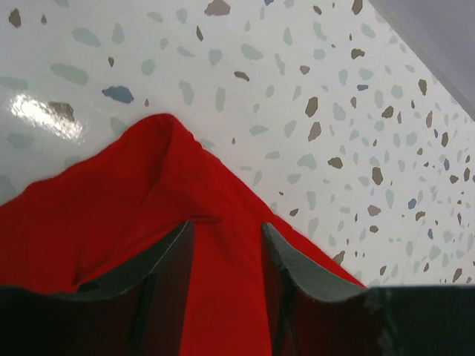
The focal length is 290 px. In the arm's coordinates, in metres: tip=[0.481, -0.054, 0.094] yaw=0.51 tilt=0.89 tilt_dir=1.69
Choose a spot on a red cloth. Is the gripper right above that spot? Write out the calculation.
Red cloth: pixel (78, 222)
Where the gripper would land: (191, 211)
Gap right in the image ≈ -0.072 m
Gap up in the image ≈ -0.004 m
Image right, in the arm's axes = (cos(yaw), sin(yaw)) = (cos(0.51), sin(0.51)) = (0.873, 0.488)
Image up, in the arm's axes = (-sin(yaw), cos(yaw)) = (-0.488, 0.873)
Move = gap right × image right + gap up × image up = -0.072 × (0.873, 0.488) + (-0.004) × (-0.488, 0.873) = (-0.061, -0.039) m
Goal = tip + move = (0.481, -0.054) + (-0.061, -0.039) = (0.420, -0.093) m
Distance to move = √((-0.061)² + (-0.039)²) = 0.072 m
Lined up (within 0.02 m)? 0.072 ≥ 0.02, so no
